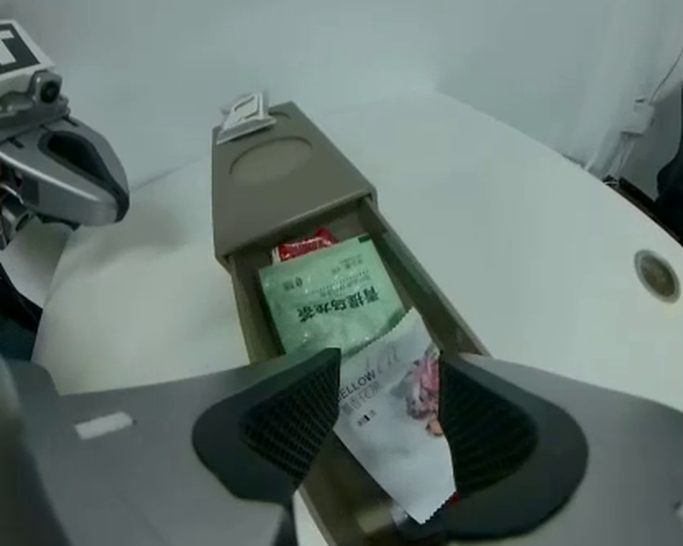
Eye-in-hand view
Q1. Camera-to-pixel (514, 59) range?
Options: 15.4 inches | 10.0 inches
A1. 15.4 inches

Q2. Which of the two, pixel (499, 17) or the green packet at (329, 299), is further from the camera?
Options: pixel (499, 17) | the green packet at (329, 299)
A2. pixel (499, 17)

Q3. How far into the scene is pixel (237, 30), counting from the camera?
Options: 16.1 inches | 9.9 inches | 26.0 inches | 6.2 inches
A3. 9.9 inches

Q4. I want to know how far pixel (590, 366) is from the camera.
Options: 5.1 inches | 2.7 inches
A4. 5.1 inches

